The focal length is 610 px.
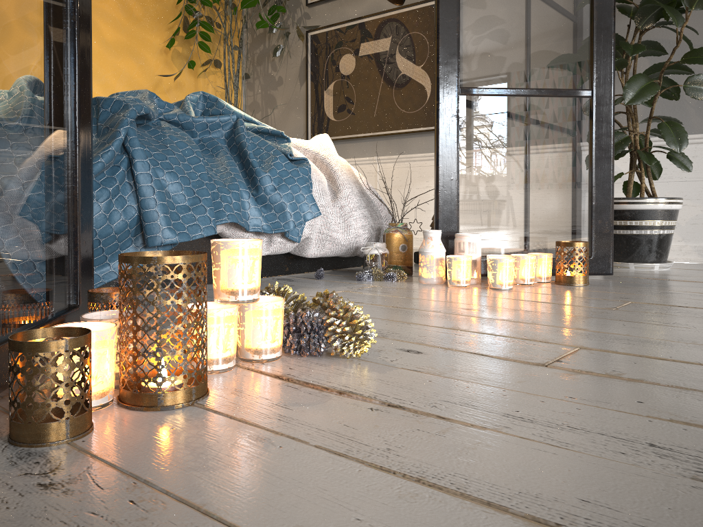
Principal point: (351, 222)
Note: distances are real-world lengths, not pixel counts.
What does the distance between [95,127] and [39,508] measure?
4.45ft

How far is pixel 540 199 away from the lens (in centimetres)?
215

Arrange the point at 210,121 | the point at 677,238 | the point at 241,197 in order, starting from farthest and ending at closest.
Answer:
the point at 677,238 > the point at 210,121 > the point at 241,197

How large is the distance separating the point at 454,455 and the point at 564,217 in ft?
5.61

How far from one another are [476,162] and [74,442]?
172 centimetres

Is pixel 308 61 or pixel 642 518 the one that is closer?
pixel 642 518

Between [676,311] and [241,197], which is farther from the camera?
[241,197]

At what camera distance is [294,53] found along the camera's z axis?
14.8 ft

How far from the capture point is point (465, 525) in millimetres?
470

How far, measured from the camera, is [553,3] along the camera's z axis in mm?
2145

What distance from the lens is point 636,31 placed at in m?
2.54

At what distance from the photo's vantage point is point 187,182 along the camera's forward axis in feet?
5.80

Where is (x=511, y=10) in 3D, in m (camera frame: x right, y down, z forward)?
(0.56, -0.74, 2.13)

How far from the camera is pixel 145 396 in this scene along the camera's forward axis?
734 mm

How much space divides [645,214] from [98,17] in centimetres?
342

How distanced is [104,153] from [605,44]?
1707mm

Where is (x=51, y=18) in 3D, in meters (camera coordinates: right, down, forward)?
(-0.47, -0.32, 0.96)

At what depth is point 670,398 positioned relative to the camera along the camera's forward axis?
0.79m

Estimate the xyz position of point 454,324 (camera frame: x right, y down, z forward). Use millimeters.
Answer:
(218, 218, 1288)

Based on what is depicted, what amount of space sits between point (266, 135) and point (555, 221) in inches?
44.6

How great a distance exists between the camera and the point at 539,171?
2152mm

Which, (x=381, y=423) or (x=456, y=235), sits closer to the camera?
(x=381, y=423)

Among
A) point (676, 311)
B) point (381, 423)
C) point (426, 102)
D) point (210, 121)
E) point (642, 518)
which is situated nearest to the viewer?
point (642, 518)
